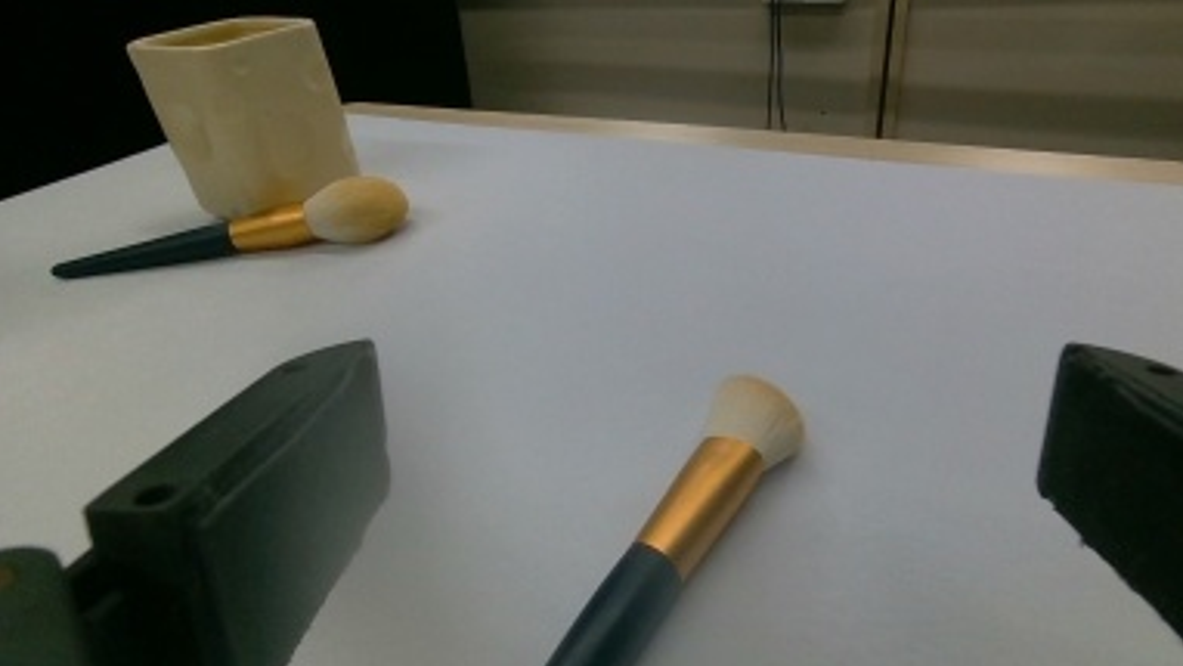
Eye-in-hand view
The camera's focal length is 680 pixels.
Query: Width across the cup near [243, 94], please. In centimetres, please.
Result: About 9.6 centimetres, judging by the image.
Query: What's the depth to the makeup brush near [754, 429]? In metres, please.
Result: 0.208 metres, roughly.
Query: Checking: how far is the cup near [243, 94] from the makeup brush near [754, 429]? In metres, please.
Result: I'd say 0.340 metres.
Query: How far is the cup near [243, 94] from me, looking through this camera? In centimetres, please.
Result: About 36.8 centimetres.
